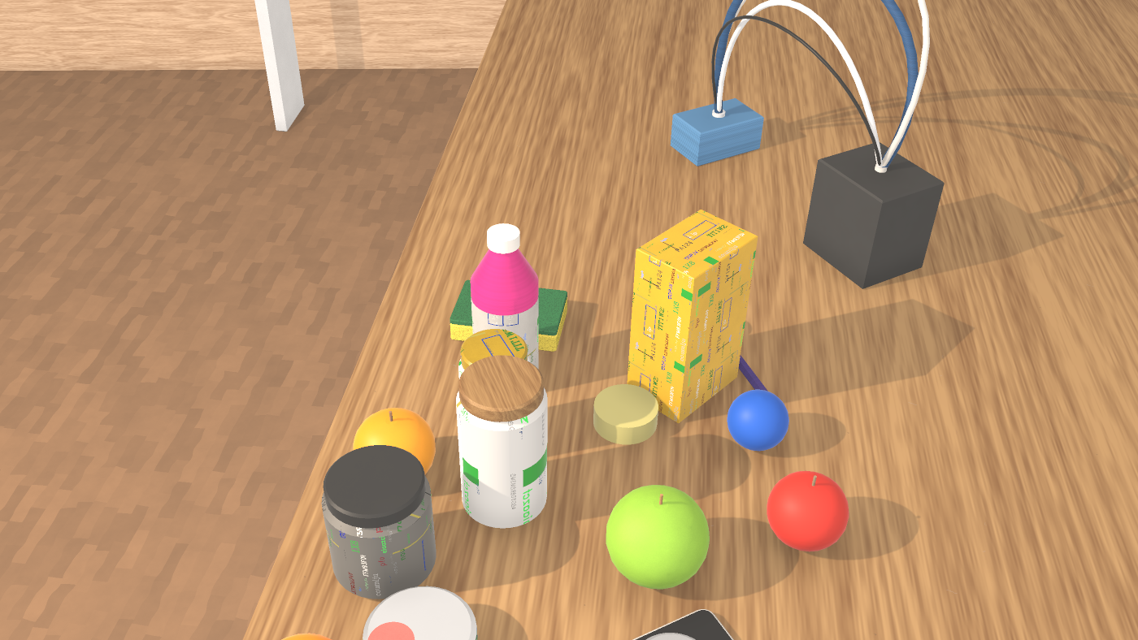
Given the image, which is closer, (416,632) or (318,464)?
(416,632)

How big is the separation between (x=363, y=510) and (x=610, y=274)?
0.504m

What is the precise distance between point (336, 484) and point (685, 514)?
273 millimetres

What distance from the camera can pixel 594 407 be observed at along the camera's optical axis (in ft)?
3.366

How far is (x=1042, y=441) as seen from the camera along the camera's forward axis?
3.383 ft

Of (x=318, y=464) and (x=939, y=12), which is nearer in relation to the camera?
(x=318, y=464)

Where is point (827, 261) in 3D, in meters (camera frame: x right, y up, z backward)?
(0.300, 0.068, -1.259)

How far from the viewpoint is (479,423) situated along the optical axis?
860mm

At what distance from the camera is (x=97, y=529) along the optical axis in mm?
1942

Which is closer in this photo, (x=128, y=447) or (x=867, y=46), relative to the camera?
(x=867, y=46)

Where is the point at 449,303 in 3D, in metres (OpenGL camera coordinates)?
(-0.131, 0.018, -1.187)

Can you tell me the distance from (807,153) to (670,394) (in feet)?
1.880

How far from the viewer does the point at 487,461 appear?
88.0cm

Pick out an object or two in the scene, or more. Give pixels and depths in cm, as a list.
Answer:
- jar [502,441]: 86.4 cm
- ball [757,420]: 97.8 cm

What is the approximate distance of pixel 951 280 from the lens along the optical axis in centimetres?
123.7

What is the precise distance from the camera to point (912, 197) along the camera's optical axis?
3.839 feet

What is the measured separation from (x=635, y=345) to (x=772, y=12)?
1.029 m

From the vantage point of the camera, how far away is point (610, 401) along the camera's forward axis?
103.3 centimetres
